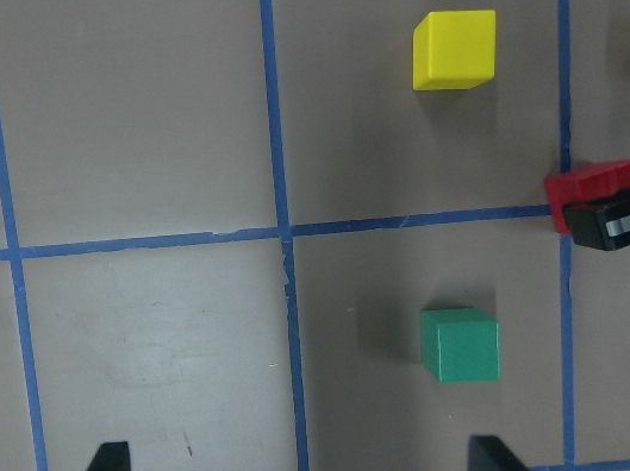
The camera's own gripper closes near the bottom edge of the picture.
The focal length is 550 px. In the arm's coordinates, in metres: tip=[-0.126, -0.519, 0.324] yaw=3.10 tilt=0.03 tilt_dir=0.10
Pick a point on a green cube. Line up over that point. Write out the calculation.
Green cube: at (462, 344)
Where the gripper would land: (276, 277)
Error right in the image ≈ 0.148 m
Error up in the image ≈ -0.050 m
Image right, in the arm's axes = (cos(yaw), sin(yaw)) = (cos(3.10), sin(3.10)) = (-0.999, 0.042)
Image up, in the arm's axes = (-sin(yaw), cos(yaw)) = (-0.042, -0.999)
Move = error right · image right + error up · image up = 0.148 · (-0.999, 0.042) + (-0.050) · (-0.042, -0.999) = (-0.146, 0.056) m
Target = tip + move = (-0.126, -0.519) + (-0.146, 0.056) = (-0.272, -0.463) m
Distance to move = √((-0.146)² + 0.056²) = 0.156 m
Already lined up (within 0.02 m)? 0.156 ≥ 0.02, so no
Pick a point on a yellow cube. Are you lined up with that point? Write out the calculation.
Yellow cube: at (454, 49)
Where the gripper would land: (276, 277)
Error right in the image ≈ 0.135 m
Error up in the image ≈ 0.180 m
Image right, in the arm's axes = (cos(yaw), sin(yaw)) = (cos(3.10), sin(3.10)) = (-0.999, 0.042)
Image up, in the arm's axes = (-sin(yaw), cos(yaw)) = (-0.042, -0.999)
Move = error right · image right + error up · image up = 0.135 · (-0.999, 0.042) + 0.180 · (-0.042, -0.999) = (-0.142, -0.174) m
Target = tip + move = (-0.126, -0.519) + (-0.142, -0.174) = (-0.268, -0.693) m
Distance to move = √((-0.142)² + (-0.174)²) = 0.225 m
Lined up (within 0.02 m)? 0.225 ≥ 0.02, so no
